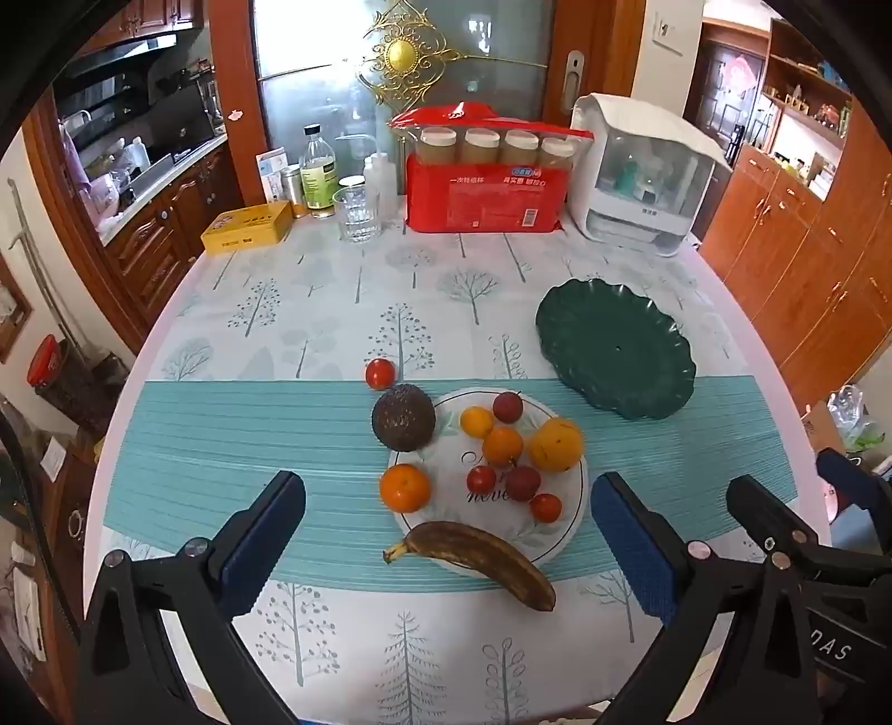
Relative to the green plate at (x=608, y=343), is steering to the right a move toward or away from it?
Toward.
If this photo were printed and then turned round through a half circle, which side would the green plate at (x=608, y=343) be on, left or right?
Left.
